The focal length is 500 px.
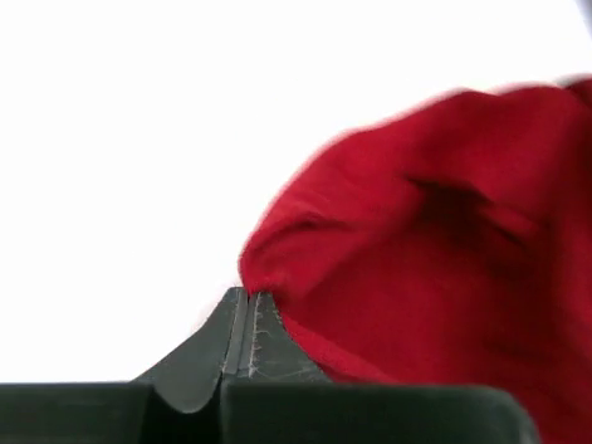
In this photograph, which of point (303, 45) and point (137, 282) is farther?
point (303, 45)

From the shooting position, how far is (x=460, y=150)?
268 mm

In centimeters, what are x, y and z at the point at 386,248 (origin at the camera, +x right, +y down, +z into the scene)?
(4.9, 1.5, 27.1)

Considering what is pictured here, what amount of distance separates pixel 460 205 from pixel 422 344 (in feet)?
0.259

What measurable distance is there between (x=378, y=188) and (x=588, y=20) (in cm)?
41.0

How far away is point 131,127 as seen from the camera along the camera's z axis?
351mm

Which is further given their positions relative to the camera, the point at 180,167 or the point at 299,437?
the point at 180,167

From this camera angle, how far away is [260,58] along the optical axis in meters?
0.395

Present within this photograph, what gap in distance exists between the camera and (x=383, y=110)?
1.380 ft

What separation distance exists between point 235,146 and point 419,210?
0.519 ft

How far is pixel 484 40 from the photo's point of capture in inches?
18.54

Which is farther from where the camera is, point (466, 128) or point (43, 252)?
point (43, 252)

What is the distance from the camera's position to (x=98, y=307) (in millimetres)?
318

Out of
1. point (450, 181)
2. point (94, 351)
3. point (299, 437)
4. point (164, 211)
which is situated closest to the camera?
point (299, 437)

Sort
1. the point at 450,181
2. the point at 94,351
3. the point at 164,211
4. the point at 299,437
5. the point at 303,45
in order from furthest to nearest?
the point at 303,45
the point at 164,211
the point at 94,351
the point at 450,181
the point at 299,437

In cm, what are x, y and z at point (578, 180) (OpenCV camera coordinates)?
(15.3, -2.2, 27.5)

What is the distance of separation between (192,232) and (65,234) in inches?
3.35

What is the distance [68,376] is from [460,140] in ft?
0.902

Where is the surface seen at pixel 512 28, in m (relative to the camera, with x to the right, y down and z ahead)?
(0.204, -0.183, 0.485)

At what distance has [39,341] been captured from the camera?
303 millimetres

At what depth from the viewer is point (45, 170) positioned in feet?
1.072

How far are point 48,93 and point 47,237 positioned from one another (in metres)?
0.102

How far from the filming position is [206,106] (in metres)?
0.373
